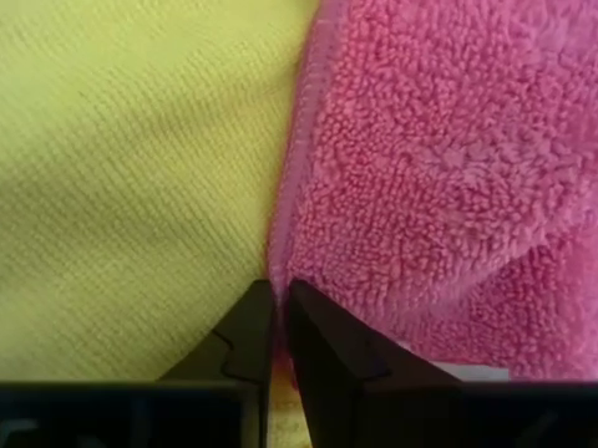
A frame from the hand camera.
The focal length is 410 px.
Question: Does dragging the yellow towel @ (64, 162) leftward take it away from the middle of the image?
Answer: Yes

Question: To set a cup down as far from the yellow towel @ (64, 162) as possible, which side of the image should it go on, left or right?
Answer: Right

